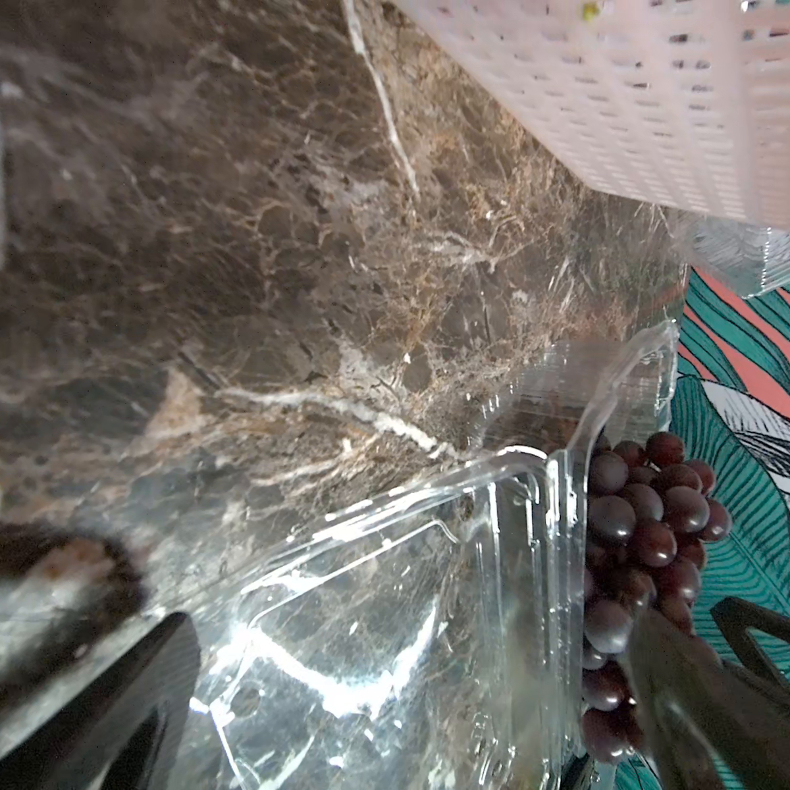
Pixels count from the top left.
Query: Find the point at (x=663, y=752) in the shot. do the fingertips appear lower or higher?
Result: higher
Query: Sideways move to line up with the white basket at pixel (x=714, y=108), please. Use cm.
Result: right: 7.2 cm
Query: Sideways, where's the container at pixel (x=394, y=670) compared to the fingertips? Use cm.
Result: left: 0.5 cm
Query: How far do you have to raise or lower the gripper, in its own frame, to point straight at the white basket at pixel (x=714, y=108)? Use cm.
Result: up: 9.5 cm
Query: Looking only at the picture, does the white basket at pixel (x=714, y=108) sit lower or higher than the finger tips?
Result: higher
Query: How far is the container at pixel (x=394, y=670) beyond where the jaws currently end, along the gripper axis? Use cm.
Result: 5.0 cm
